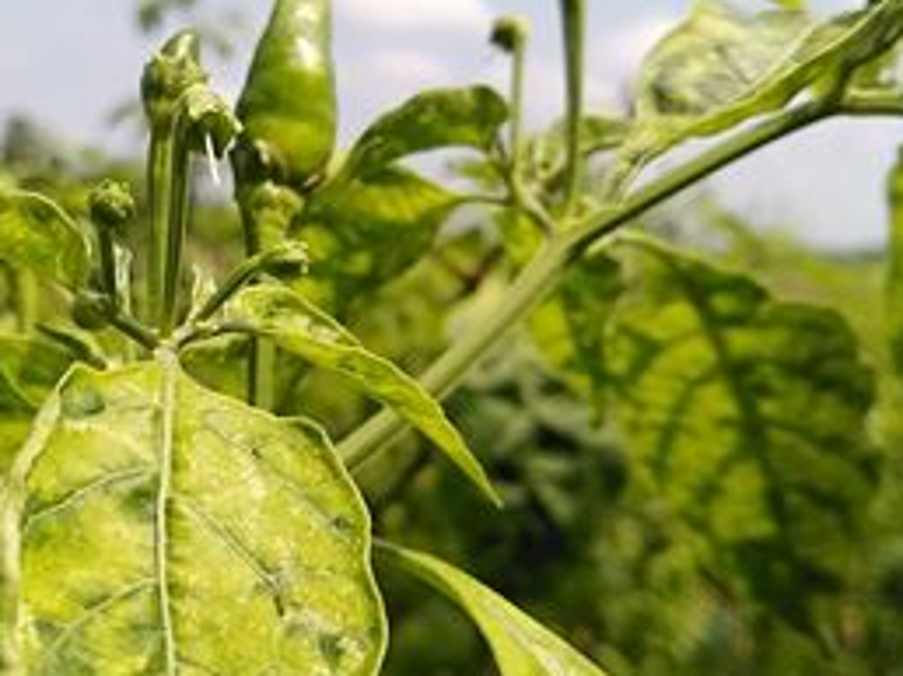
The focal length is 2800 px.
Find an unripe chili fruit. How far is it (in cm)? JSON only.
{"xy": [295, 82], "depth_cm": 31.1}
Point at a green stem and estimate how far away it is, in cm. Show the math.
Position in the image: (558, 260)
Edge pixels: (337, 450), (813, 103)
Size in pixels = √((813 - 337)² + (450 - 103)²) = 589 px
Actual size ≈ 6.8 cm
Depth = focal length × actual size / size in pixels = 2800 × 6.8 / 589 = 32.3 cm
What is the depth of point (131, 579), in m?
0.23
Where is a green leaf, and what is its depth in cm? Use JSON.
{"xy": [183, 593], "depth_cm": 22.8}
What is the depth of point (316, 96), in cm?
31.2
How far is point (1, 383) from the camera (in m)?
0.28
